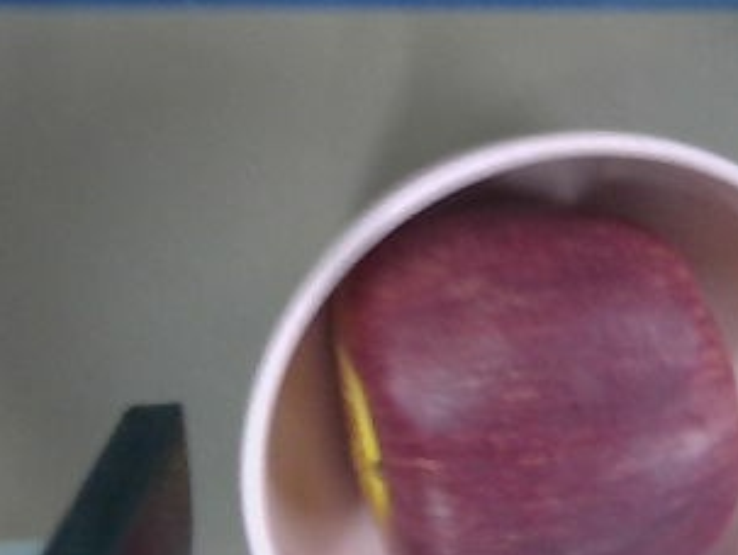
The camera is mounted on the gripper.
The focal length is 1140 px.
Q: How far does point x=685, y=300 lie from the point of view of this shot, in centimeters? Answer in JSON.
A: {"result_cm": 20.3}
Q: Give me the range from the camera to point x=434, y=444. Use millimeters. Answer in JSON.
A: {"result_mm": 193}
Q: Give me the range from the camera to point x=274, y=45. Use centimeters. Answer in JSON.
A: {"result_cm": 23.2}
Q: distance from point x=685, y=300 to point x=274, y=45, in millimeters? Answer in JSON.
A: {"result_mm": 97}
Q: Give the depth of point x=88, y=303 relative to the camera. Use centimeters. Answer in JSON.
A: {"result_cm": 24.5}
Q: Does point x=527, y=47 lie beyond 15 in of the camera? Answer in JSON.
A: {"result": false}
